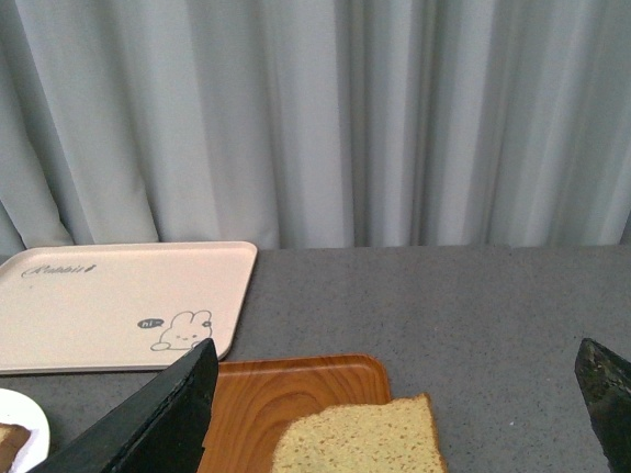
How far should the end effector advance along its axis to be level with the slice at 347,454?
0.155 m
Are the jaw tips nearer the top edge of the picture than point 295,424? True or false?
true
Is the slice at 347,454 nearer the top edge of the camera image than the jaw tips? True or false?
false
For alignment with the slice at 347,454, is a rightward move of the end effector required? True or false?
false
